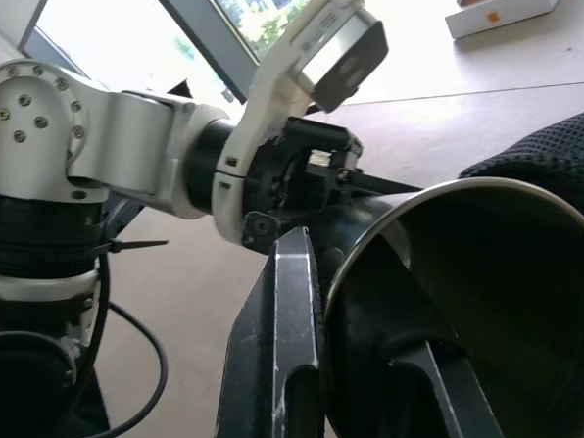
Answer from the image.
**Question:** What depth does the camera see point (347, 406) at? (Unit: m) Reply in plain English.
**Answer:** I'd say 0.061 meters.

**Question:** So how far away from us is point (468, 19) in this picture? (Unit: m) Reply in plain English.
**Answer:** 0.415 meters or so.

**Question:** Which one is less deep in the scene, point (263, 64) or point (62, 268)? Reply in plain English.
**Answer:** It's point (263, 64).

**Question:** How far into the scene is point (332, 287), counting from the camera? (Unit: m) Reply in plain English.
**Answer:** It's roughly 0.065 meters from the lens.

**Question:** how far away is point (287, 153) from the camera in this shot
(Unit: m) Reply in plain English.
**Answer:** 0.157 meters, roughly.

**Question:** Distance, point (468, 19) to point (347, 406)? (Unit: m) Reply in plain English.
**Answer:** 0.469 meters

**Question:** How far from point (62, 268) is point (263, 64)? (Unit: m) Reply in plain English.
**Answer:** Straight line: 0.146 meters.

**Question:** Guess how far point (30, 72) is from the lens. (Unit: m) Reply in plain English.
**Answer:** Maybe 0.170 meters.

